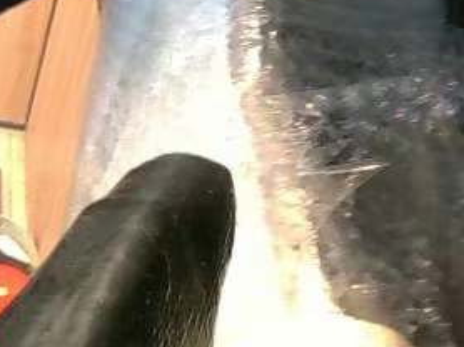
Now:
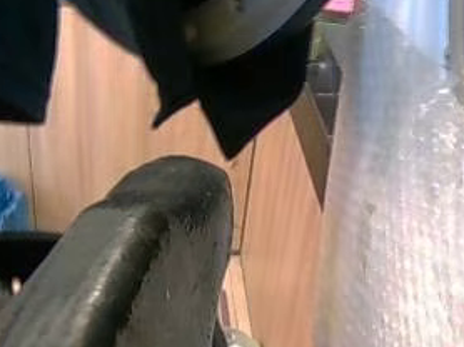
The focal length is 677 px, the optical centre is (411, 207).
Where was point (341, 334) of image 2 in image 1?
hidden
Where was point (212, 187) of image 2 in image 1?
on the gripper
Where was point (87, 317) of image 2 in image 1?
on the gripper
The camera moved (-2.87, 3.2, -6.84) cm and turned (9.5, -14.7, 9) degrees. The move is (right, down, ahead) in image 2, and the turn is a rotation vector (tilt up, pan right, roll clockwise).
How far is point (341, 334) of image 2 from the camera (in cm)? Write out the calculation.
Same point in image 1: hidden, so can't triangulate
Depth by eye ≈ 31.4 cm
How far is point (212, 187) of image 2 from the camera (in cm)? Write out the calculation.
Same point in image 1: it moves with the camera, so can't triangulate
Depth by eye ≈ 9.1 cm
